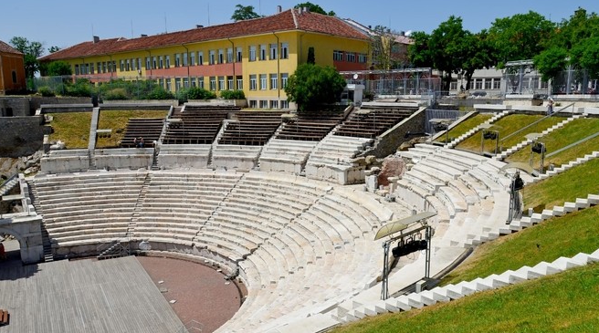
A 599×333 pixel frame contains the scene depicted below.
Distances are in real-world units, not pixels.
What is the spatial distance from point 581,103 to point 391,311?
23.7 meters

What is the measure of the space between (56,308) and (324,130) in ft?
72.3

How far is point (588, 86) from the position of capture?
2905 centimetres

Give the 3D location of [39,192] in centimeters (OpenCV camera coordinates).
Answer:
(-1729, 170, 3064)

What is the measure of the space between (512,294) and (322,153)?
2381cm

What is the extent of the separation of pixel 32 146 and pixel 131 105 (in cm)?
917

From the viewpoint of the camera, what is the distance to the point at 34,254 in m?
25.9

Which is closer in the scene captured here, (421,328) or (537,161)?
(421,328)

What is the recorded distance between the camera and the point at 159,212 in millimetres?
29877

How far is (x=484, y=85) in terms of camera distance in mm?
59173

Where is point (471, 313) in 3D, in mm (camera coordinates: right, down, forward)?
(3386, 2892, 9115)

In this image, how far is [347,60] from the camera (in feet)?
157

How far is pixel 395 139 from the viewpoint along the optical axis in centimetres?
3266

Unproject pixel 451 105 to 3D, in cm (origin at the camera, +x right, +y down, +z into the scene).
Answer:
(1124, -453, 3421)

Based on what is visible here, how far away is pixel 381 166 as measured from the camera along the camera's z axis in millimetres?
30298

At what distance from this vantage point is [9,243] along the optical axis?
28969 millimetres

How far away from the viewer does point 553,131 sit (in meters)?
23.6

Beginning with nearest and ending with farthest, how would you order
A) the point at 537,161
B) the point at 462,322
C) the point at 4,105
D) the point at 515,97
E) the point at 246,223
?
the point at 462,322, the point at 537,161, the point at 246,223, the point at 515,97, the point at 4,105

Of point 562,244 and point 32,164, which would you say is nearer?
point 562,244

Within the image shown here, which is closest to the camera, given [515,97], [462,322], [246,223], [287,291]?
[462,322]

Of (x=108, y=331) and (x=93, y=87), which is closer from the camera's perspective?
(x=108, y=331)

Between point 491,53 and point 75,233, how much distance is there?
3813cm

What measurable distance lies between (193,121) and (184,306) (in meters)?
23.0
